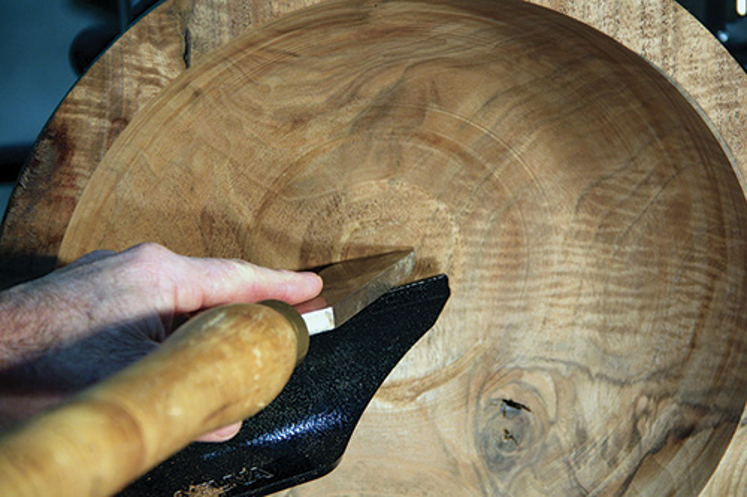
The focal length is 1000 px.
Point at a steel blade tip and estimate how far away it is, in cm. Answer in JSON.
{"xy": [354, 287], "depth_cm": 52.8}
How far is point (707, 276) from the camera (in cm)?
55.5
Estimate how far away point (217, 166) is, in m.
0.548
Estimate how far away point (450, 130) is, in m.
0.595
